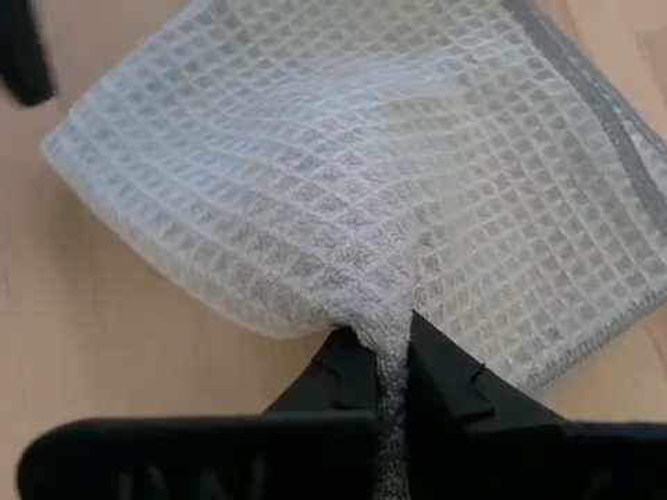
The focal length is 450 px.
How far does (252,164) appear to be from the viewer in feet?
0.399

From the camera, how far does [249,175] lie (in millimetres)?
120

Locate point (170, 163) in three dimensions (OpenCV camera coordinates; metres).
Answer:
(-0.051, -0.027, 0.141)

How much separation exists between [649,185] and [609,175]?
1.6 centimetres

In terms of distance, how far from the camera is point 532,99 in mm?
166

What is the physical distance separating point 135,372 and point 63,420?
0.089 feet

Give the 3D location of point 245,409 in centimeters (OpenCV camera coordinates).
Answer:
(-3.0, 5.4, 15.3)

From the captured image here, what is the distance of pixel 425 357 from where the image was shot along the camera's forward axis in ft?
0.252

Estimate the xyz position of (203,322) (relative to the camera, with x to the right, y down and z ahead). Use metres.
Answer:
(-0.045, 0.026, 0.159)

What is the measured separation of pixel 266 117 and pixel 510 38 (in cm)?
10.4

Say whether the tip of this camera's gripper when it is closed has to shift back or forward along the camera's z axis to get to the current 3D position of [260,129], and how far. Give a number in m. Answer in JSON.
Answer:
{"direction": "forward", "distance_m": 0.024}

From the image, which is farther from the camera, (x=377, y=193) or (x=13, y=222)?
(x=13, y=222)

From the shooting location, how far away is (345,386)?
67 millimetres

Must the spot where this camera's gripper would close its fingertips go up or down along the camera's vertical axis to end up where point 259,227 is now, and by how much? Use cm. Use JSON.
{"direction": "up", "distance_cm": 2.6}

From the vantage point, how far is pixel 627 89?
0.183 meters

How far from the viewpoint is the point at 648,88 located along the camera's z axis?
0.603 ft

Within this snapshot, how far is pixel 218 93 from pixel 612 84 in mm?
149

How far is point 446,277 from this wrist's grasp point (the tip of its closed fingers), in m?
0.040

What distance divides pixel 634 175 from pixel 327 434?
176 millimetres

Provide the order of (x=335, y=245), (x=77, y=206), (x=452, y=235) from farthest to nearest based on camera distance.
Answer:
(x=77, y=206), (x=452, y=235), (x=335, y=245)

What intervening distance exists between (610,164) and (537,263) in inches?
1.90

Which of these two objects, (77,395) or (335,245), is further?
(77,395)

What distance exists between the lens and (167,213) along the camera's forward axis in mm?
129

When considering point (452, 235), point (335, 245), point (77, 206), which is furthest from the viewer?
point (77, 206)

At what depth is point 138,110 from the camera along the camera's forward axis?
15.4 centimetres

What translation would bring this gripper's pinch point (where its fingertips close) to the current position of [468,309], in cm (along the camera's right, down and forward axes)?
(3.0, -0.1, 3.7)
